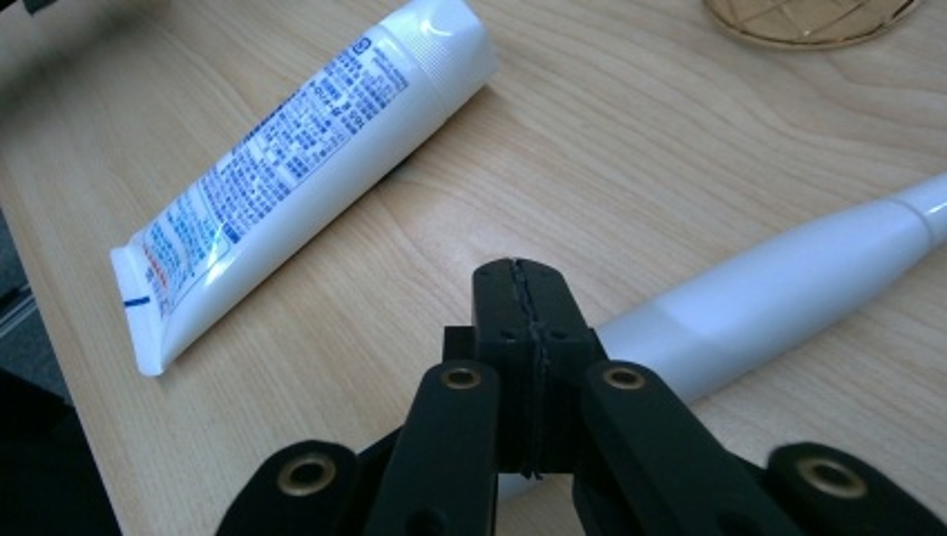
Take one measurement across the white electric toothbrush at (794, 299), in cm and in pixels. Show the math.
Real size ≈ 2.4 cm
Edges: (766, 243), (813, 334)
Size in pixels = √((813 - 766)² + (334 - 243)²) = 102 px
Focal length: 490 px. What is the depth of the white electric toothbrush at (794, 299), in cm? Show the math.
Depth = focal length · real size / size in pixels = 490 · 2.4 / 102 = 11.5 cm
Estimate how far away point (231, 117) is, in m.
0.219
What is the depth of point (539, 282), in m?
0.093
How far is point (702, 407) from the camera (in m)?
0.119
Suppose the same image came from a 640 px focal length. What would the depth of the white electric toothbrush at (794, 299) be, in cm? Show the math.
Depth = focal length · real size / size in pixels = 640 · 2.4 / 102 = 15.1 cm
